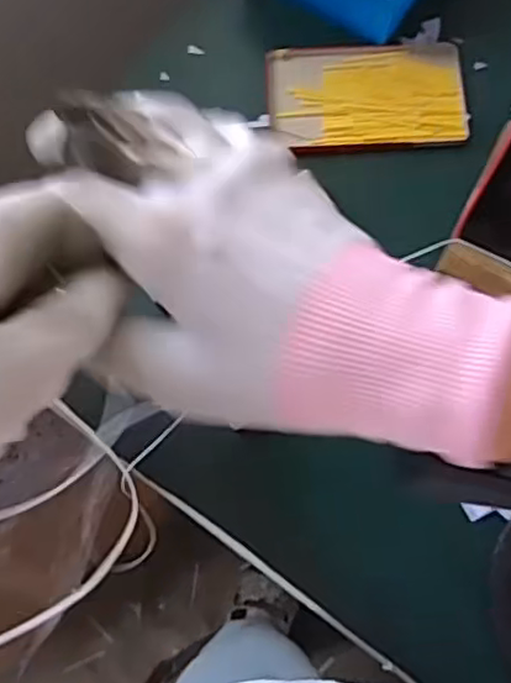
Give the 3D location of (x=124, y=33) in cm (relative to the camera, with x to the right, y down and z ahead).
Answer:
(-19.8, -46.2, 105.9)

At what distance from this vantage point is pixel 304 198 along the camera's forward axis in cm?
22.9

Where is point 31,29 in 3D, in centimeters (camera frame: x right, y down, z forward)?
(-31.8, -44.4, 100.0)

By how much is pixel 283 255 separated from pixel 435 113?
0.58 m

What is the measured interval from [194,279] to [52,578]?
87.7 cm

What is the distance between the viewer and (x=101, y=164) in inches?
9.33

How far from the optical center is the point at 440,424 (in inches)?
7.88

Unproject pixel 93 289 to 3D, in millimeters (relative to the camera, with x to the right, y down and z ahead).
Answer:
(-50, -16, 220)

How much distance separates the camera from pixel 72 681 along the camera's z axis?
125.2cm

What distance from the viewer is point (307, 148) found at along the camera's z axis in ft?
2.39

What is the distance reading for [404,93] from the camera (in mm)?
732

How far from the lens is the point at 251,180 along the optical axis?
0.741 feet

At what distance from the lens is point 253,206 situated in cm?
22.0

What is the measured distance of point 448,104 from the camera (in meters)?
0.73
